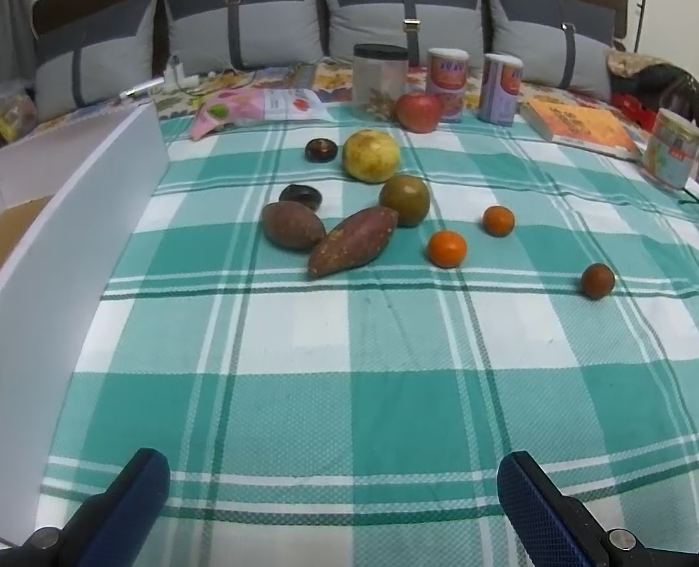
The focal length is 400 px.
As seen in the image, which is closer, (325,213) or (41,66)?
(325,213)

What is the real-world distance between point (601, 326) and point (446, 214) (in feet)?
0.606

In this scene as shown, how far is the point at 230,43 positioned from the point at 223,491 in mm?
1381

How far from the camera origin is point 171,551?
0.538 ft

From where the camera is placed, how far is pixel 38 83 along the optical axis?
1085 millimetres

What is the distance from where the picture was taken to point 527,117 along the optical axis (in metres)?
0.640

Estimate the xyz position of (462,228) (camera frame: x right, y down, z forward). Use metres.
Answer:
(0.109, -0.055, 0.377)

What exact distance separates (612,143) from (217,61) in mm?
1201

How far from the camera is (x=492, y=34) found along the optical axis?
1.228m

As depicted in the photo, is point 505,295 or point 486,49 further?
point 486,49

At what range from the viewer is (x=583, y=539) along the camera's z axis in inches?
2.36

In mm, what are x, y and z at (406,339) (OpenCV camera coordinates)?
(40, 38, 275)

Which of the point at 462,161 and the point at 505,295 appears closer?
the point at 505,295

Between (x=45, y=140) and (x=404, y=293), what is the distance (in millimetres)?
521

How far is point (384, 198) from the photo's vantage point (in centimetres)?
36.1

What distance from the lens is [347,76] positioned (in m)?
1.104

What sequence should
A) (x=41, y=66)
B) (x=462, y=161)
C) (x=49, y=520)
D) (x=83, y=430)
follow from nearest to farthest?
(x=49, y=520)
(x=83, y=430)
(x=462, y=161)
(x=41, y=66)

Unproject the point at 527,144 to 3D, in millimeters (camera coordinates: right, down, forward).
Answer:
(275, -224, 558)

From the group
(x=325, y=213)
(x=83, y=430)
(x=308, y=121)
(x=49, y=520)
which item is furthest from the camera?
(x=308, y=121)

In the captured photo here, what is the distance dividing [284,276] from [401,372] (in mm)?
128

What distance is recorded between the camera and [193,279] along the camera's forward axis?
1.057ft

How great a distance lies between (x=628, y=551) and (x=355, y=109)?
0.641 metres

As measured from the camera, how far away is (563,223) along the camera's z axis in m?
0.395
